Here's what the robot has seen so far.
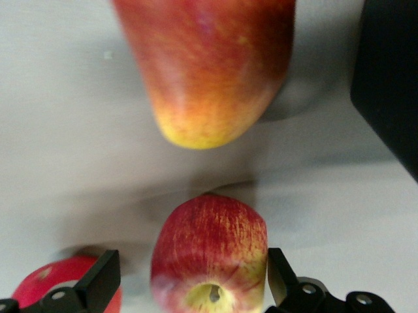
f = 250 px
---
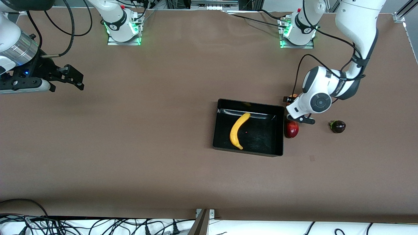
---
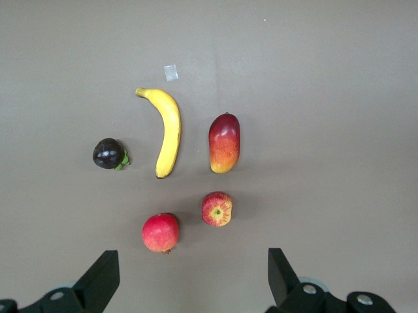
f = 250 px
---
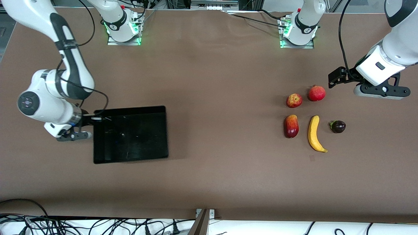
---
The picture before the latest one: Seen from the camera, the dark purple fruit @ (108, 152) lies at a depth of 48.8 cm.
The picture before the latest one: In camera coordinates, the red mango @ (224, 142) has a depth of 48.7 cm.
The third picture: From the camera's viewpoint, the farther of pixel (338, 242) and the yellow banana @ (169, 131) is pixel (338, 242).
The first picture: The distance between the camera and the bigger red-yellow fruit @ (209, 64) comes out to 7.8 cm.
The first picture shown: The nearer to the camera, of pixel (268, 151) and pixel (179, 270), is pixel (179, 270).
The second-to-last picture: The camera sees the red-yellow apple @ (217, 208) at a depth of 50.9 cm.
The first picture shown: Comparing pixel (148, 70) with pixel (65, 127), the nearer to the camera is pixel (148, 70).
